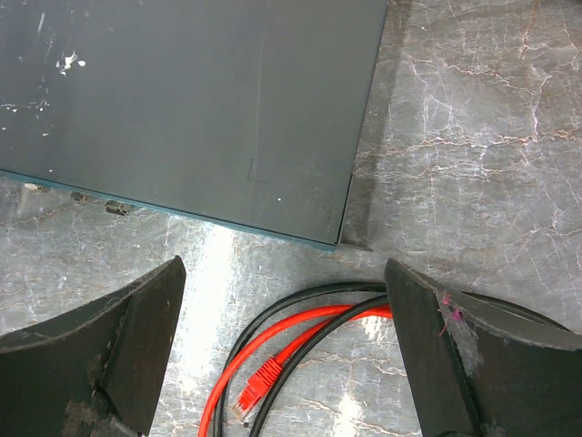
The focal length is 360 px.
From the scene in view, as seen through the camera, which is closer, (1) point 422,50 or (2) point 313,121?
(2) point 313,121

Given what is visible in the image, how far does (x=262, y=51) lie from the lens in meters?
0.213

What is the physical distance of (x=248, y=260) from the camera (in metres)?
0.251

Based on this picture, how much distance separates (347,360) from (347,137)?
0.146 metres

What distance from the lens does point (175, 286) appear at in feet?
0.450

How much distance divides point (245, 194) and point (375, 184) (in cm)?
9.1

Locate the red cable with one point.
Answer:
[310, 315]

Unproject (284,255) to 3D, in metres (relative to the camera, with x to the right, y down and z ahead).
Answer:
(-0.004, 0.025, 0.248)

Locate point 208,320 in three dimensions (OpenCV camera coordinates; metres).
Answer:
(-0.057, 0.072, 0.253)

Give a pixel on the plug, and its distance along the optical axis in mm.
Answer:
(257,378), 230 mm

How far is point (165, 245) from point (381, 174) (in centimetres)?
16.2

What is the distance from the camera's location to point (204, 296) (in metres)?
0.254

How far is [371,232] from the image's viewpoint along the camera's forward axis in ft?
0.791

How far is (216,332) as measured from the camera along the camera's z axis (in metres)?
0.252

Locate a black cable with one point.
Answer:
(273, 309)

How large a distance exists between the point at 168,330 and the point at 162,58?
171 mm

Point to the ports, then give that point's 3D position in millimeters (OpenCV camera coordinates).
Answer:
(113,208), at (-120, -8, 241)

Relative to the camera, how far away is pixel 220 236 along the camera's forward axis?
0.254 meters

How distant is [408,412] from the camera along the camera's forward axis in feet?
0.763
